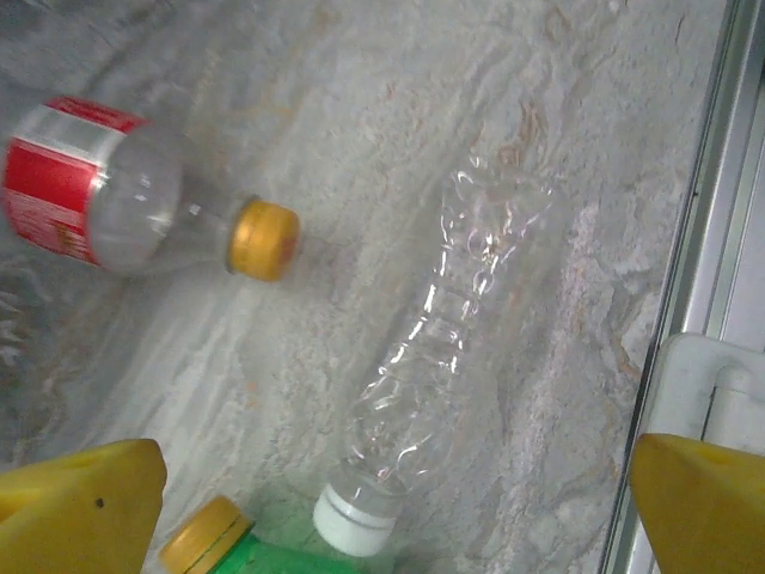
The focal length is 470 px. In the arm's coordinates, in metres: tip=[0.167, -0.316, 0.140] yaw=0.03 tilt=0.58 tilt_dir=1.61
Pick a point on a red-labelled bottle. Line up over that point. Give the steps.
Red-labelled bottle: at (84, 197)
Spot straight below the gripper: (397, 401)
Gap right in the picture ≈ -0.104 m
Gap up in the picture ≈ 0.073 m
Picture right, in the arm's axes = (cos(yaw), sin(yaw)) = (cos(0.03), sin(0.03)) = (1.000, 0.030)
Picture up, in the arm's axes = (-sin(yaw), cos(yaw)) = (-0.030, 1.000)
Move = gap right · picture right + gap up · picture up = -0.104 · (1.000, 0.030) + 0.073 · (-0.030, 1.000) = (-0.106, 0.070) m
Goal = tip + move = (0.167, -0.316) + (-0.106, 0.070) = (0.061, -0.246) m
Length of the move = √((-0.106)² + 0.070²) = 0.127 m
Already lined up (within 0.02 m)? 0.127 ≥ 0.02, so no
